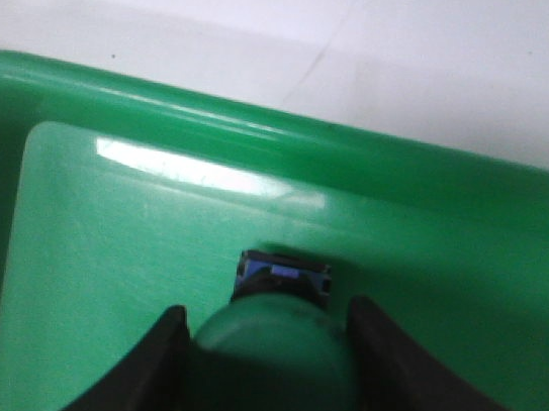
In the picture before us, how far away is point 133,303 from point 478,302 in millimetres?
126

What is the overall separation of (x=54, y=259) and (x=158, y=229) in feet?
0.14

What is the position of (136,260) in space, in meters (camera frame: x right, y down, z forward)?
(-0.053, 0.021, 0.190)

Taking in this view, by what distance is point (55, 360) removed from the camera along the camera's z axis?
197 mm

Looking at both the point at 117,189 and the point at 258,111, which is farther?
the point at 117,189

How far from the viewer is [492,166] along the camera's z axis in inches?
5.71

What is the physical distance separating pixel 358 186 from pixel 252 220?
41 mm

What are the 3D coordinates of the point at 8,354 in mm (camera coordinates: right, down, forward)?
(-106, 60, 198)

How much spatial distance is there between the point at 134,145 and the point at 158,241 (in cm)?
3.7

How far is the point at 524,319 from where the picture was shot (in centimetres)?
17.4

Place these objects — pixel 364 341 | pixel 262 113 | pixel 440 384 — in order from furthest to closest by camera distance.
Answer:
1. pixel 262 113
2. pixel 364 341
3. pixel 440 384

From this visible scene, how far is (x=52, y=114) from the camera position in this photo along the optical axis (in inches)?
7.06

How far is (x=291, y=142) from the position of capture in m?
0.15

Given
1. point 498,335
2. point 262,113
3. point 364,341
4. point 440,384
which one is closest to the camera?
point 440,384

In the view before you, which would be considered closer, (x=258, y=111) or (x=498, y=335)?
(x=258, y=111)

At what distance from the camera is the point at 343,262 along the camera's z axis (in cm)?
18.0

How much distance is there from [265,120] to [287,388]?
0.08 metres

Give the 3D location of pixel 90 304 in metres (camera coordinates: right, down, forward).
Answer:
(-0.072, 0.039, 0.194)

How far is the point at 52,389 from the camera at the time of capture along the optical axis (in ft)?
0.65

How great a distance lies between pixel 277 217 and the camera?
181mm

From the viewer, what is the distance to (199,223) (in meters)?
0.18

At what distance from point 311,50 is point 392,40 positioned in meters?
0.03

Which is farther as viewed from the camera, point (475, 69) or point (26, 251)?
point (26, 251)
